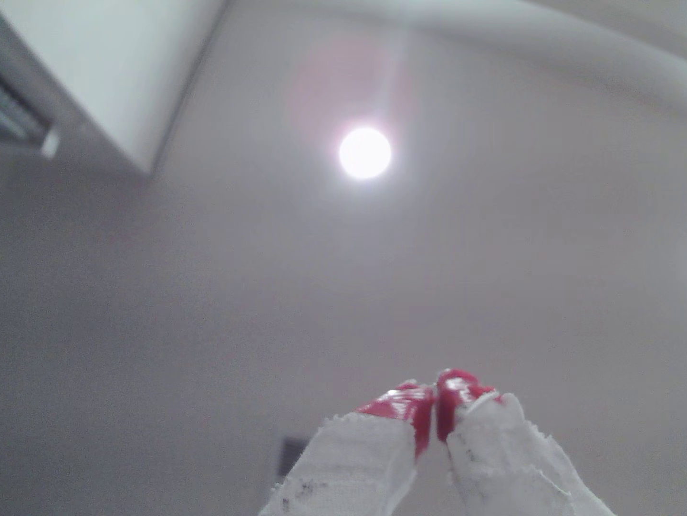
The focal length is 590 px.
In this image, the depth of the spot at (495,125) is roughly 31.8in.
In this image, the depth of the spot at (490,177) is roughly 31.2in.
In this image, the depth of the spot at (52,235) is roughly 31.0in.
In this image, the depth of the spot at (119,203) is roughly 31.2in.
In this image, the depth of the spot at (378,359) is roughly 29.3in.
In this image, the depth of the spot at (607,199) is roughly 31.0in.
